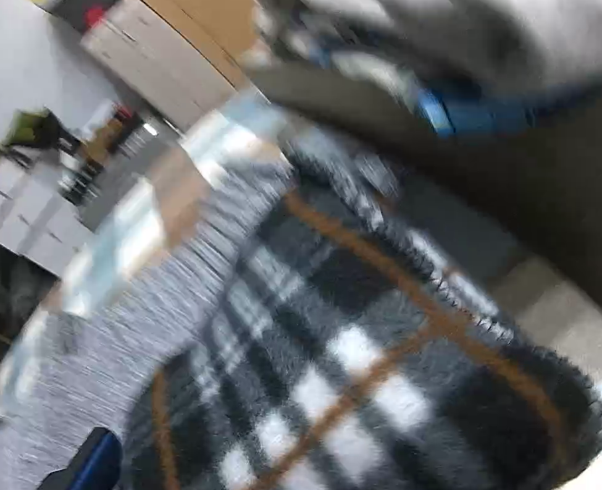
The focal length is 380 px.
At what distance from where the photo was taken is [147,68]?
123.3 centimetres

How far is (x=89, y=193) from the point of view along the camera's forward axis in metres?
1.160

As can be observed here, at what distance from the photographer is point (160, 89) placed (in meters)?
1.293

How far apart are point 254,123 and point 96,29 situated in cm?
118.0

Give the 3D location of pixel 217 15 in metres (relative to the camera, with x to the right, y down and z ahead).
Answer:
(-0.368, -1.218, 1.689)

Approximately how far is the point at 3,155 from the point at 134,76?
628 mm

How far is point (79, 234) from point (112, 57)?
764 millimetres

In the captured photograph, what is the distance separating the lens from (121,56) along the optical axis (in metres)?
1.168

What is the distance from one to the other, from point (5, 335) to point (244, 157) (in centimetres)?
199.8

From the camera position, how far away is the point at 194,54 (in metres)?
1.287

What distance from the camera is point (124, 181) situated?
3.916ft

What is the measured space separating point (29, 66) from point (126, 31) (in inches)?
26.54

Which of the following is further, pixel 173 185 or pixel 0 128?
pixel 0 128

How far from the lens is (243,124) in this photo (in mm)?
390

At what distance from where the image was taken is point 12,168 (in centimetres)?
118.4

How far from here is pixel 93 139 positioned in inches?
47.41

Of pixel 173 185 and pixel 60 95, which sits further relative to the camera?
pixel 60 95

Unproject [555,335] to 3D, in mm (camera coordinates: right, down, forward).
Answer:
(100, 28, 120)

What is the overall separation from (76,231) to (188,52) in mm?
871

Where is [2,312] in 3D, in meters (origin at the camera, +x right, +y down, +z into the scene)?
(-1.567, 0.282, 1.539)
